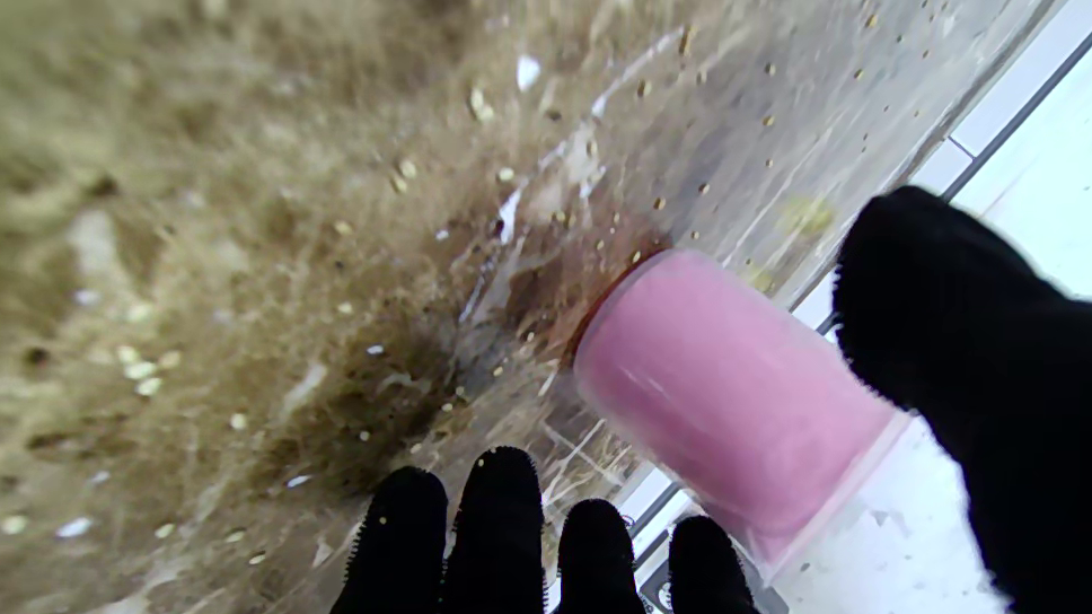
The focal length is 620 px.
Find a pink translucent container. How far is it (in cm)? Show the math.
Location: (719, 383)
Opposite edges: (663, 466), (802, 324)
Size in pixels = sqrt((802 - 663)^2 + (466 - 324)^2) = 199 px
Real size: about 5.4 cm
Depth = focal length * real size / size in pixels = 620 * 5.4 / 199 = 16.8 cm
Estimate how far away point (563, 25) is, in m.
0.10
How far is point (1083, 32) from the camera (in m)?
0.50
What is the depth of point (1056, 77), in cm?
50.5
